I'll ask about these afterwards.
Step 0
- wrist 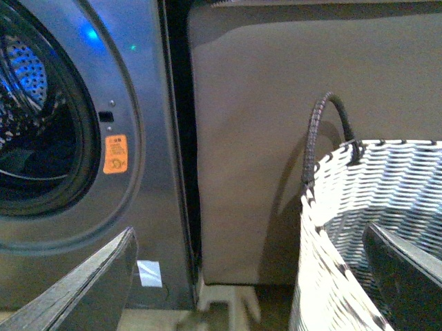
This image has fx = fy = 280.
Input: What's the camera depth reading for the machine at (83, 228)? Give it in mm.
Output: 422 millimetres.
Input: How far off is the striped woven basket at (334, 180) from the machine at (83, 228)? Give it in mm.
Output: 369 millimetres.
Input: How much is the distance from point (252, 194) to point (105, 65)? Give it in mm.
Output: 226 millimetres.
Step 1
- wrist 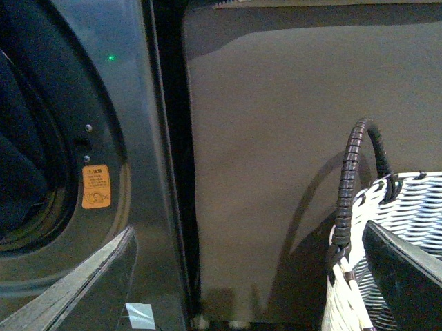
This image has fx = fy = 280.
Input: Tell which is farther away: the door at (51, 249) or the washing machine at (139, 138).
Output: The door.
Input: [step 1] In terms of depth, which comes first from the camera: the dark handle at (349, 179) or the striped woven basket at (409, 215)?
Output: The dark handle.
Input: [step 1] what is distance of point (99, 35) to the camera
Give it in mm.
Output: 243 millimetres.
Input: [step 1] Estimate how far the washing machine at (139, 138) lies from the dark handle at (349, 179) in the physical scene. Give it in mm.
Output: 210 millimetres.
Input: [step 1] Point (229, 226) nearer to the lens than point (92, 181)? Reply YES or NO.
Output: NO.
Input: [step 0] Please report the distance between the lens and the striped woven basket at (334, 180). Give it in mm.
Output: 333 millimetres.
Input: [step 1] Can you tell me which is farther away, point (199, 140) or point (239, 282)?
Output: Point (239, 282).
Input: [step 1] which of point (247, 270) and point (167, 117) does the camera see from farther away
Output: Point (247, 270).
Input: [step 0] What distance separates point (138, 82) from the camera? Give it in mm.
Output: 284 millimetres.
